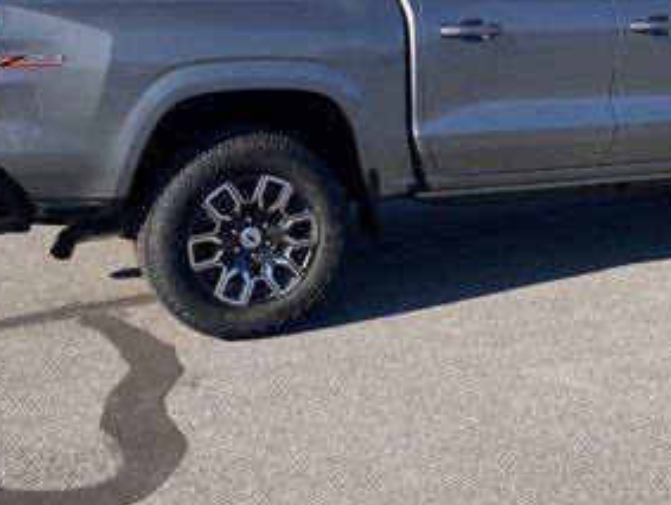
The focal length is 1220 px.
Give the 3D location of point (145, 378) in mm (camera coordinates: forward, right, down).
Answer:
(4581, -694, 460)

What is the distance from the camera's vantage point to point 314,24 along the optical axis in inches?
188

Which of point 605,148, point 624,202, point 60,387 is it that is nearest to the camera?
point 60,387

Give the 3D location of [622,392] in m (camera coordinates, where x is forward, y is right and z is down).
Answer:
(4.32, 1.02, 0.50)

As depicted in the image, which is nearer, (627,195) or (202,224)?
(202,224)

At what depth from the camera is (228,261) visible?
4927 millimetres

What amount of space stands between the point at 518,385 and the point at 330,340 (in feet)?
2.88

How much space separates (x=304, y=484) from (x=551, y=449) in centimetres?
80

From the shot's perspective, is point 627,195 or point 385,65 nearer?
point 385,65

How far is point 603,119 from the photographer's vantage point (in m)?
5.33

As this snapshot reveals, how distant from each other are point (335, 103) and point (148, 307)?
1.27m

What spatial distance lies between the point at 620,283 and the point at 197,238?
6.61 ft

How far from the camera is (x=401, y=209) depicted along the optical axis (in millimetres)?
7182

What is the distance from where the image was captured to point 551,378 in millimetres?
4470

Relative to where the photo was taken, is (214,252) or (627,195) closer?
(214,252)

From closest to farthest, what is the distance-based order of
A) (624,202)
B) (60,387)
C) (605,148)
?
(60,387) < (605,148) < (624,202)

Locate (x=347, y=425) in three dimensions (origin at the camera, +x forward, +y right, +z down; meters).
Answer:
(4.12, 0.04, 0.58)

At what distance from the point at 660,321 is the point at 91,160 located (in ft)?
7.89

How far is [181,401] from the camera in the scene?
4.36 meters

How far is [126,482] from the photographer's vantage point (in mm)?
3760

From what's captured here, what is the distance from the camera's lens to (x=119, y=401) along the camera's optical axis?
4.36 meters

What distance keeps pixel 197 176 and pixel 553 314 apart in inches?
63.9

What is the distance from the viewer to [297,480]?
12.3 ft
